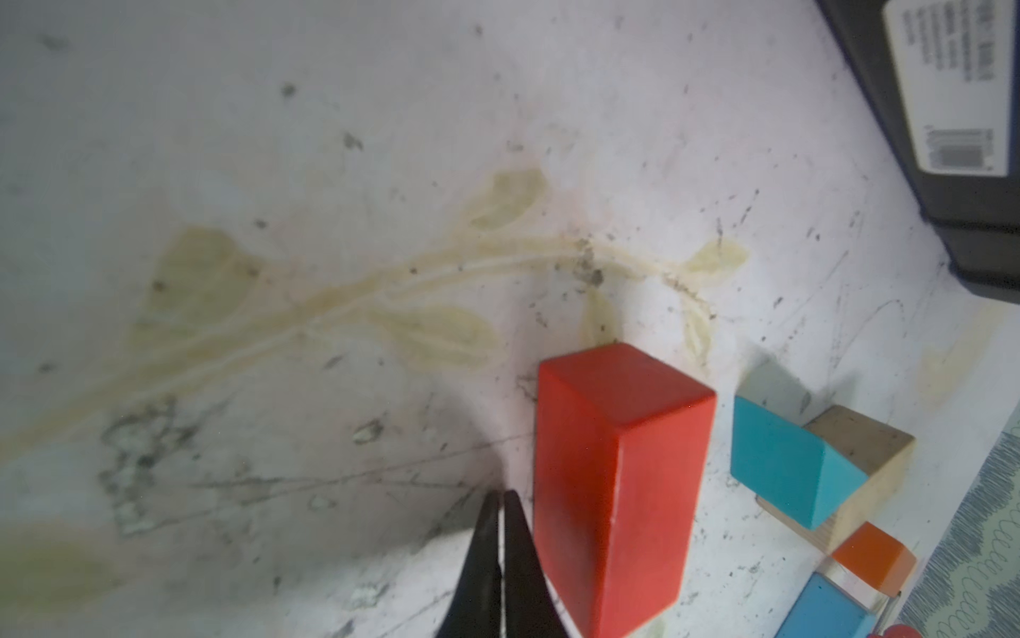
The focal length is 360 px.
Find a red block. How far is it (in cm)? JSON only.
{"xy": [625, 413], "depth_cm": 7.0}
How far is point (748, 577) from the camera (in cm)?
19.4
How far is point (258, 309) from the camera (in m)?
0.06
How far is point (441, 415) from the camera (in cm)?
8.3
